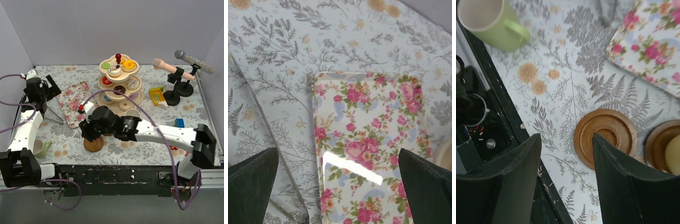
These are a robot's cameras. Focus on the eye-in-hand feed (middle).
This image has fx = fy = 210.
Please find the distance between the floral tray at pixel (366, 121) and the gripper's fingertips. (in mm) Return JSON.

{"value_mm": 224}

